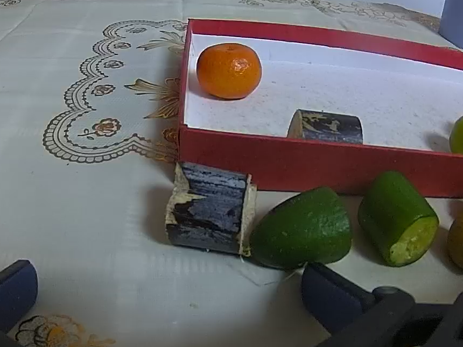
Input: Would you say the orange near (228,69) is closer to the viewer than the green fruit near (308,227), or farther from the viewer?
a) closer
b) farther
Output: b
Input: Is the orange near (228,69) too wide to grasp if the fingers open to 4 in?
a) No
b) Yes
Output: a
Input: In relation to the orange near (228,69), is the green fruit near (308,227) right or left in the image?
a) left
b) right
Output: b
